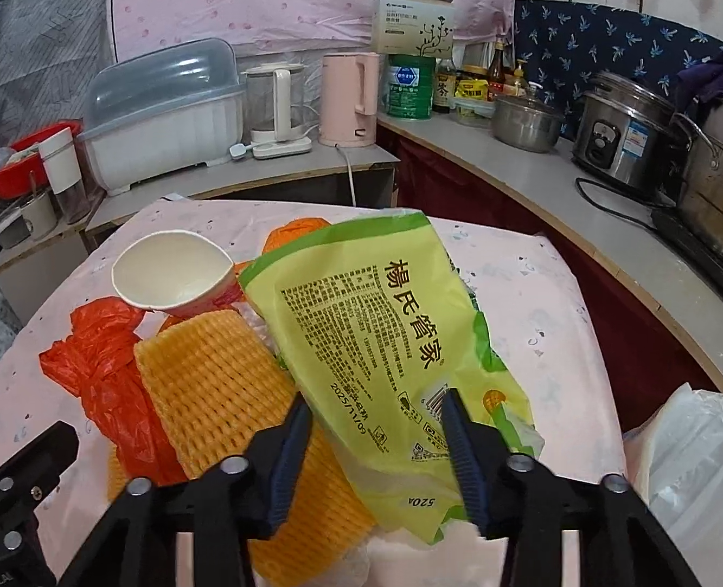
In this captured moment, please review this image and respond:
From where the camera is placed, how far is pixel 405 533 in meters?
0.159

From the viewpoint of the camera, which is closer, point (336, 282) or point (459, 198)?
point (336, 282)

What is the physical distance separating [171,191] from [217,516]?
70.7 cm

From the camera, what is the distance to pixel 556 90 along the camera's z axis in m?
0.864

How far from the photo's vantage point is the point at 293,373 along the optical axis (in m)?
0.102

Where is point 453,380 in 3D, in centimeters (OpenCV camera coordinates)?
(4.7, 4.4, 16.2)

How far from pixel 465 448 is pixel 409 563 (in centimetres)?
12.7

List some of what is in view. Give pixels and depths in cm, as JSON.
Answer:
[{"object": "yellow-green snack bag", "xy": [388, 343], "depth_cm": 13.7}]

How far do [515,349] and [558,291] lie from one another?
0.371ft

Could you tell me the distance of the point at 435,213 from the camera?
80.1cm

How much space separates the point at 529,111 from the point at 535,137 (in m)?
0.066

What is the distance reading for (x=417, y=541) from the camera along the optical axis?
15.4 cm

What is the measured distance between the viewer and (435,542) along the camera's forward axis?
0.406 ft

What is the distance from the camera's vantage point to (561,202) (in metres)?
0.454

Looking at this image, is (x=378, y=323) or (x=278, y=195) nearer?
(x=378, y=323)

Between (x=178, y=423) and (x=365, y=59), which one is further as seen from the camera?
(x=365, y=59)

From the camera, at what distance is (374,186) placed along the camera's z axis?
2.448 ft

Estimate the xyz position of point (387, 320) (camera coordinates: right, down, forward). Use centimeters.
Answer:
(1.1, 1.1, 13.7)
